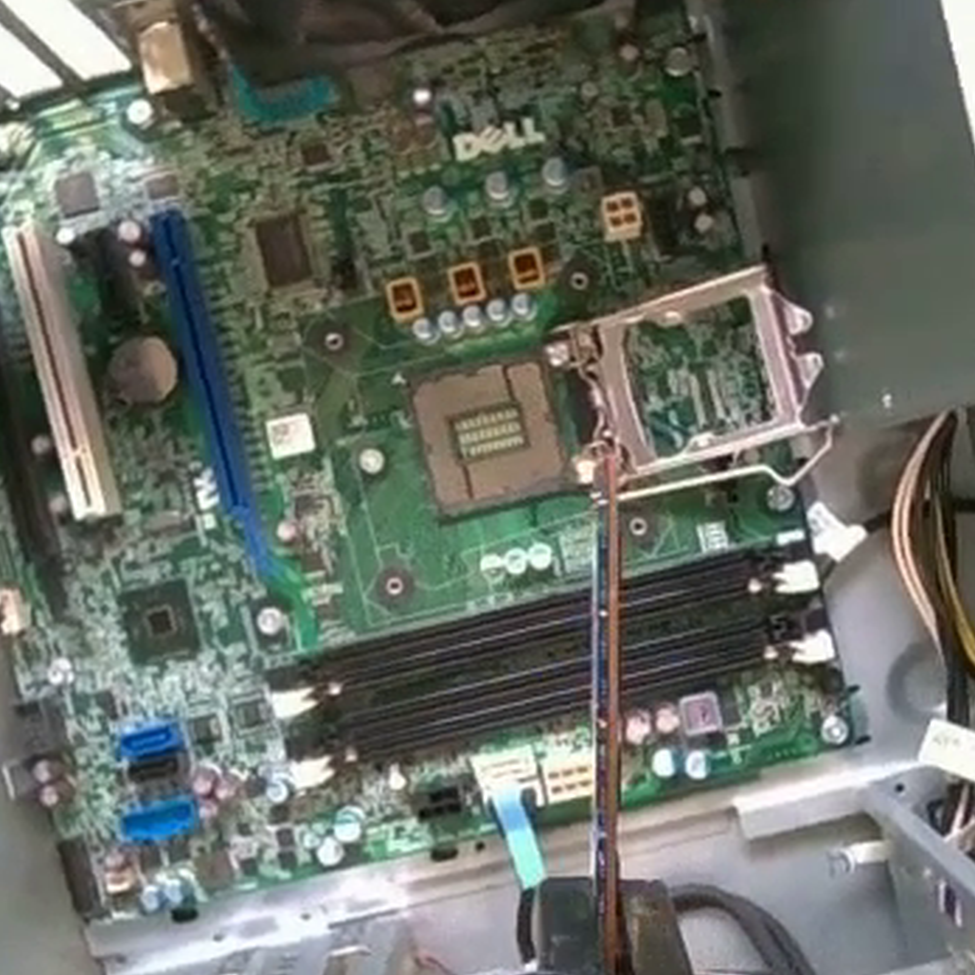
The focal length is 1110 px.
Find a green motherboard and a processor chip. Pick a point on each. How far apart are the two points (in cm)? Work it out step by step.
Green motherboard: at (316, 279), depth ≈ 33.0 cm
Processor chip: at (490, 439), depth ≈ 33.2 cm
Gap in the image plane ≈ 7.0 cm
Depth gap = 33.2 - 33.0 = 0.2 cm
Total distance = √(gap in the image plane² + depth gap²) = √(7.0² + 0.2²) = 7.0 cm
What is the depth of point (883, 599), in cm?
34.5
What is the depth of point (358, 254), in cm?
33.0
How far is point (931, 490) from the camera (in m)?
0.325
